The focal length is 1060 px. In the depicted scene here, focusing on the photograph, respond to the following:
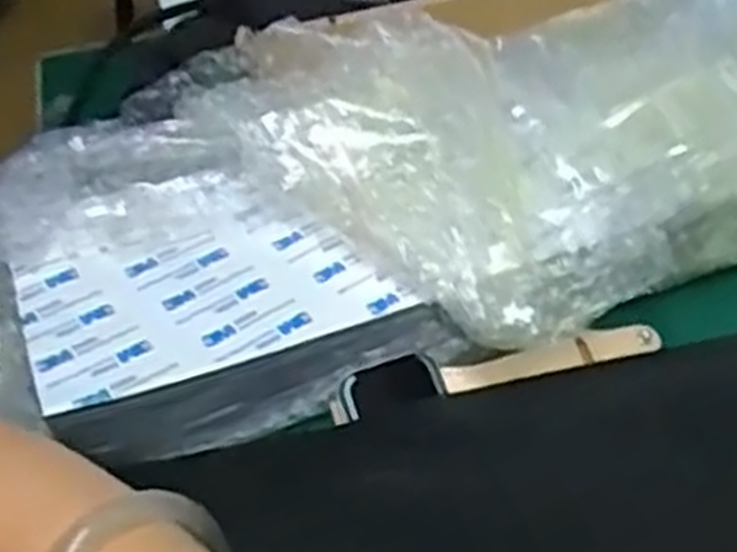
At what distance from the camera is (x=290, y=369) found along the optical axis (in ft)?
1.30

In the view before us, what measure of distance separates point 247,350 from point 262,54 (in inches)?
5.68

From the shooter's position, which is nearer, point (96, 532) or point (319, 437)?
point (96, 532)

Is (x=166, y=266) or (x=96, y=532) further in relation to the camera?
(x=166, y=266)

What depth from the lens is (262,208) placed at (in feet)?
1.47

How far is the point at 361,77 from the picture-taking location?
1.481ft

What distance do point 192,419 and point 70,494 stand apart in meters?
0.10

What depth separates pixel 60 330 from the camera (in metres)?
0.41

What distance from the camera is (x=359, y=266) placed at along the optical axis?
0.42 metres

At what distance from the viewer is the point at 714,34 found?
0.46m

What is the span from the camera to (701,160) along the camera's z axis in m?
0.40

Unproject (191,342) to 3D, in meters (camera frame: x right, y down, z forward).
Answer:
(-0.065, 0.024, 0.396)

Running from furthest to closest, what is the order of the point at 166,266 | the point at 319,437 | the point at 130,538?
1. the point at 166,266
2. the point at 319,437
3. the point at 130,538

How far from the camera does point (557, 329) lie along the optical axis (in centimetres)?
38.1

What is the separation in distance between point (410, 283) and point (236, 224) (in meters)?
0.09

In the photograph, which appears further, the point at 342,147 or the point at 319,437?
the point at 342,147

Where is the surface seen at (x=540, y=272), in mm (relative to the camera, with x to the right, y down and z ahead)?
(65, -1, 394)

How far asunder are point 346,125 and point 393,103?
22 millimetres

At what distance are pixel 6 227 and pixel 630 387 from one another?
256 mm

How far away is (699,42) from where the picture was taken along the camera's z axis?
458mm

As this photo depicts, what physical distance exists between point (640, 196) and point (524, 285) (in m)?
0.06

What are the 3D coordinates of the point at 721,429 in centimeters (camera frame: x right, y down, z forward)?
(13.4, 5.8, 38.9)

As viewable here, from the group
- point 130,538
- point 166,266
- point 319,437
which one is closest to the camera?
point 130,538
